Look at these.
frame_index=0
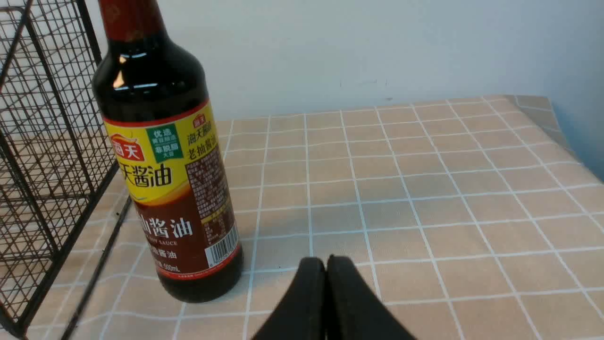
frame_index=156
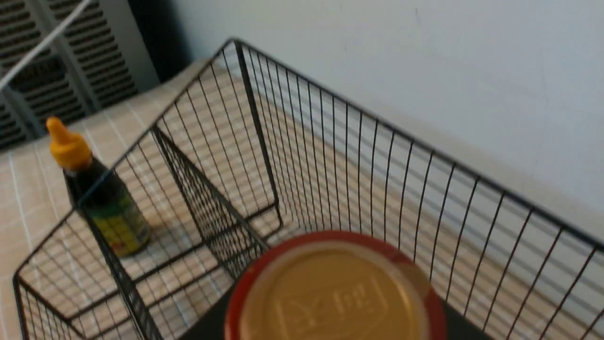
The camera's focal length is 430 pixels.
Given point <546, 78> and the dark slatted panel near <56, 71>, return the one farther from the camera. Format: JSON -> {"result": "dark slatted panel near <56, 71>"}
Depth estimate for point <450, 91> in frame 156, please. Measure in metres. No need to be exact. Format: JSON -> {"result_m": 0.40}
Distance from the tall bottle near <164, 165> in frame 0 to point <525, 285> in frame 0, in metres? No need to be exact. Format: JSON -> {"result_m": 0.28}
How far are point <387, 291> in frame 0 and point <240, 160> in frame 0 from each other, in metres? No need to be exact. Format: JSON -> {"result_m": 0.26}
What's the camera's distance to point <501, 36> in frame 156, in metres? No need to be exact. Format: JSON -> {"result_m": 0.33}
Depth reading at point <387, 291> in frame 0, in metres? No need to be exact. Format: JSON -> {"result_m": 0.34}
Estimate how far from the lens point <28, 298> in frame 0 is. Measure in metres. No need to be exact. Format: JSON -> {"result_m": 0.34}
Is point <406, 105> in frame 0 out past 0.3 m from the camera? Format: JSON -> {"result": true}
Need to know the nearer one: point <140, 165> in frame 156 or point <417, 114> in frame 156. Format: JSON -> {"result": "point <417, 114> in frame 156"}
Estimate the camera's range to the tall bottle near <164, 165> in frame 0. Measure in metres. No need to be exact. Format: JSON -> {"result_m": 0.24}
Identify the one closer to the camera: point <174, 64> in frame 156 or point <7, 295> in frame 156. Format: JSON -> {"result": "point <7, 295> in frame 156"}
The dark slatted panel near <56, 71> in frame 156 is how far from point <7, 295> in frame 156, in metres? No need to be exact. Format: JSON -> {"result_m": 0.41}
